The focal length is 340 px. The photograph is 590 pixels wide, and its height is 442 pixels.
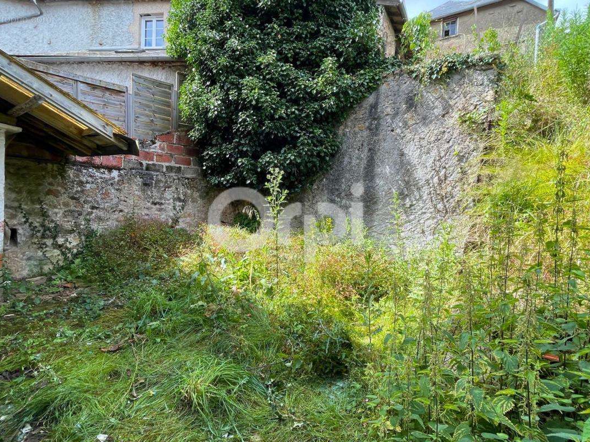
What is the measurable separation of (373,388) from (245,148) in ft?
15.9

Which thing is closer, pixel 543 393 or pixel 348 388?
pixel 543 393

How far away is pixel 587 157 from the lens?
3639 millimetres

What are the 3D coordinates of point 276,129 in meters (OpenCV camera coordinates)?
(-0.34, -1.64, 6.12)

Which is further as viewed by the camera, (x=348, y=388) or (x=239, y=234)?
(x=239, y=234)

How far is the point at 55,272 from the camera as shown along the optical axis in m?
4.80

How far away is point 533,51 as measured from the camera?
605cm

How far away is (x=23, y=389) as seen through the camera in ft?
7.74

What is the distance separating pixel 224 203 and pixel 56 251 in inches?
116

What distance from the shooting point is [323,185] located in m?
6.41

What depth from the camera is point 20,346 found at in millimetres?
2951

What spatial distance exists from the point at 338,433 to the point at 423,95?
5237 millimetres

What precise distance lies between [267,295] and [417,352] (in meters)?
1.96

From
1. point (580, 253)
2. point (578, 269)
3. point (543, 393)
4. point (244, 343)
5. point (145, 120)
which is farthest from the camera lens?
point (145, 120)

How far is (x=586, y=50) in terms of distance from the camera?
468cm

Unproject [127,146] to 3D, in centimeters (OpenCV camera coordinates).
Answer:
(-228, -101, 462)

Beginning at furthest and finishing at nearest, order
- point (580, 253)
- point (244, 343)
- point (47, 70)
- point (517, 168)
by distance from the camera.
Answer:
point (47, 70)
point (517, 168)
point (244, 343)
point (580, 253)

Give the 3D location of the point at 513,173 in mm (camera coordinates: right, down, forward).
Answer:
(2465, -540, 3952)

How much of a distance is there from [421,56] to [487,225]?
11.8 feet

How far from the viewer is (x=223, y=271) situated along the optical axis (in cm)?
438

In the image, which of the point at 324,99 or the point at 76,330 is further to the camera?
the point at 324,99

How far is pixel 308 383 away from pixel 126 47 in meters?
11.3

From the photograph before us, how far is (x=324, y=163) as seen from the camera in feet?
20.6
